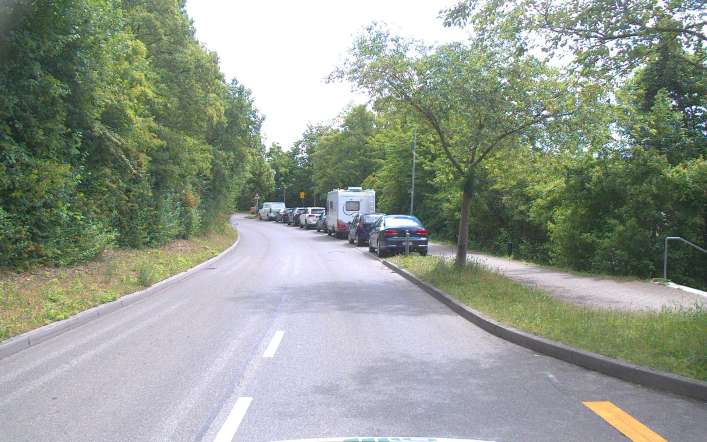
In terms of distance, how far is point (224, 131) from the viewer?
1104 inches

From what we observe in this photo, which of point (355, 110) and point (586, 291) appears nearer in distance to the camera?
point (586, 291)

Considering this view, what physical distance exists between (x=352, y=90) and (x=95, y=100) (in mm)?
5189

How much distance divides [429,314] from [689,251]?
8.31 meters

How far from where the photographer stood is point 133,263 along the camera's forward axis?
14.6 metres

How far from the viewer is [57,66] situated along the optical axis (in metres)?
10.6

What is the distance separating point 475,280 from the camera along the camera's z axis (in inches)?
484

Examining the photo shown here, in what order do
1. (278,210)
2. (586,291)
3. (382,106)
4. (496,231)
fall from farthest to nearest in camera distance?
(278,210) → (496,231) → (382,106) → (586,291)

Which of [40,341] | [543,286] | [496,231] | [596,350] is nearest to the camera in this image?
[596,350]

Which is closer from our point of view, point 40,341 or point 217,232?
point 40,341

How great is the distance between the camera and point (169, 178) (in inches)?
743

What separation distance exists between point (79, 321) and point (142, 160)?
786cm

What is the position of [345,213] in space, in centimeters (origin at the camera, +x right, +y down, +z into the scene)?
(-80, -22, 3434)

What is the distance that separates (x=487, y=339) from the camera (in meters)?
7.54

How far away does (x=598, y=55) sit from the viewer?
7723 mm

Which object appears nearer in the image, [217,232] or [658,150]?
[658,150]

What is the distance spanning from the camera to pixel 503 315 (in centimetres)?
831

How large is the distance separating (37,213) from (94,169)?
2.56 m

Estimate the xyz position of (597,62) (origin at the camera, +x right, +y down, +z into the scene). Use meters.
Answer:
(2.94, -1.82, 7.33)

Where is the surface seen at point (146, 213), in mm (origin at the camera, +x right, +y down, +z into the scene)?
(-6461, -102, 18010)

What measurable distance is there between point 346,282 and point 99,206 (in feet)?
20.1

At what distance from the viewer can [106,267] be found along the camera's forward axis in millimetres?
13233

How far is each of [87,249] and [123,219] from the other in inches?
134
